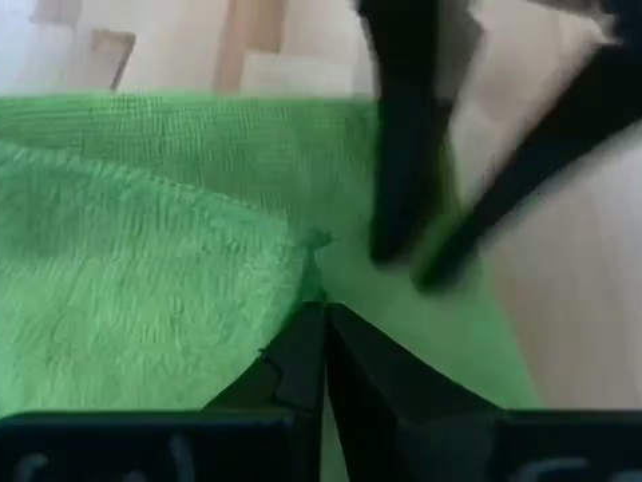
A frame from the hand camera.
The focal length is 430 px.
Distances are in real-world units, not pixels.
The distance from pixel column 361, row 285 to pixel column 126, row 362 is 0.069 m.
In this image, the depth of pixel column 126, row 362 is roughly 0.110 m.
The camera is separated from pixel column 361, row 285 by 0.130 m.
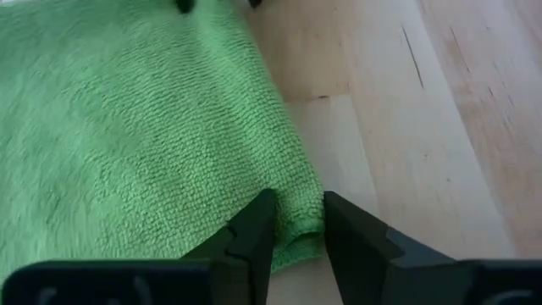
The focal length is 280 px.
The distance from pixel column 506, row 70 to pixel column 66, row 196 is 0.182 m.
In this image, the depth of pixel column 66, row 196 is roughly 0.104 m.
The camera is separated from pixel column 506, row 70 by 0.111 m.
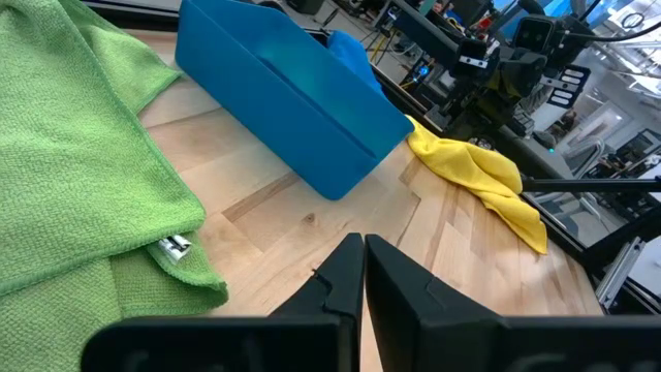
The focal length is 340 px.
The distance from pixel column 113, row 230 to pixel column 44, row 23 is 0.164 m.
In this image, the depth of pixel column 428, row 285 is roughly 0.069 m.
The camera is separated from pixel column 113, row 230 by 0.155 m.
